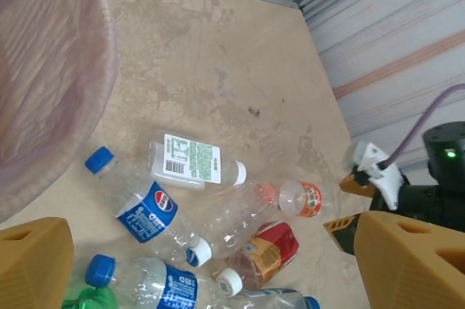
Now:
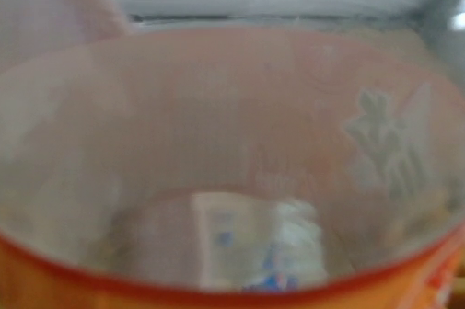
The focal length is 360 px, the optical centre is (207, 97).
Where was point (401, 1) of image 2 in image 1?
out of view
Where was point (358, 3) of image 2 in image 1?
out of view
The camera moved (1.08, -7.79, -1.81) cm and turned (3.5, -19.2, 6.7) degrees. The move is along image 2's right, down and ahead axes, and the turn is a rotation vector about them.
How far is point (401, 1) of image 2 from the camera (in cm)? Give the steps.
Same point in image 1: out of view, so can't triangulate
Depth by eye ≈ 85.5 cm
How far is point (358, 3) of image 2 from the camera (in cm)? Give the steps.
Same point in image 1: out of view, so can't triangulate
Depth by eye ≈ 81.2 cm
